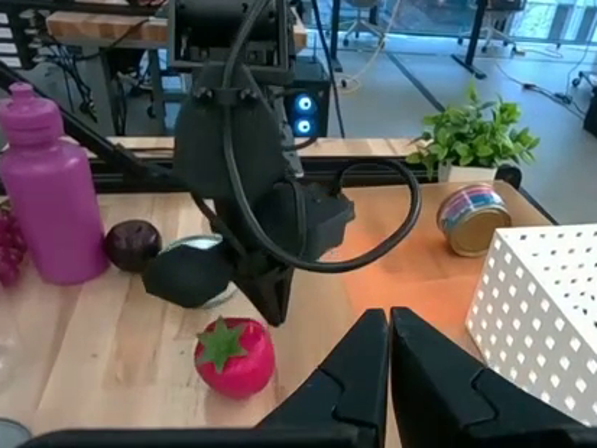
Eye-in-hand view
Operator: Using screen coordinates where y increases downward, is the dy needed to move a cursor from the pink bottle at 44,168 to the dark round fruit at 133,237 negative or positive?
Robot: positive
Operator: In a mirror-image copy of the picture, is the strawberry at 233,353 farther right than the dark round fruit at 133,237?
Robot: no
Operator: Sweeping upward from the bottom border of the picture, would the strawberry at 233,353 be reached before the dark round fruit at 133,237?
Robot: yes
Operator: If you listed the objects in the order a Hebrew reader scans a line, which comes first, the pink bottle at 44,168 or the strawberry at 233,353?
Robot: the strawberry
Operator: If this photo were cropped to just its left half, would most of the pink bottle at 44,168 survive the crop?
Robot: yes
